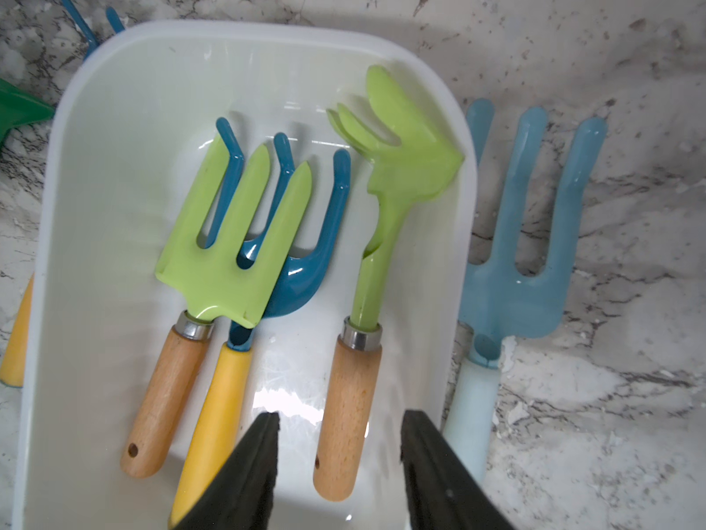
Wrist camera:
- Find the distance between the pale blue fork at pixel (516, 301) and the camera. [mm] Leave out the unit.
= 156
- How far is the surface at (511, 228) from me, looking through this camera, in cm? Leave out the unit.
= 16
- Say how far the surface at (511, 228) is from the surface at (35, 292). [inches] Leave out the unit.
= 8
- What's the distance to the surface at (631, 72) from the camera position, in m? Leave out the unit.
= 0.16
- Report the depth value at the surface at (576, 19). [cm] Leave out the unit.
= 16
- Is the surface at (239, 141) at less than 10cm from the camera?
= no
